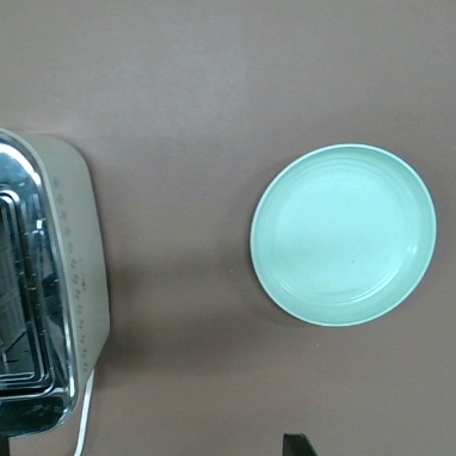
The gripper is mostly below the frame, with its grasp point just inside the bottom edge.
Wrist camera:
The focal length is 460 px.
To line the hand up with the mint-green plate located at x=342, y=234, how far left or right, and how far up or down? Reply in plain English. Answer: Centering the claw on the mint-green plate located at x=342, y=234 means moving it 0.193 m to the right and 0.070 m up.
What's the remaining forward stroke to the silver toaster located at x=71, y=252? Reply in plain English. Answer: The approach-axis offset between the TCP and the silver toaster located at x=71, y=252 is 0.218 m.
Left or right of the gripper: the silver toaster located at x=71, y=252? Reply in plain English. Answer: The silver toaster located at x=71, y=252 is positioned to the gripper's left.
Figure out if the end effector must move up or down in its own image frame to point at the silver toaster located at x=71, y=252. Reply in plain English. Answer: To line up on the silver toaster located at x=71, y=252, the camera view shows the gripper should go up.
What's the along-axis gap between the gripper tips and the mint-green plate located at x=342, y=234? Reply in plain English. Answer: The approach depth from the fingertips to the mint-green plate located at x=342, y=234 is about 0.357 m.
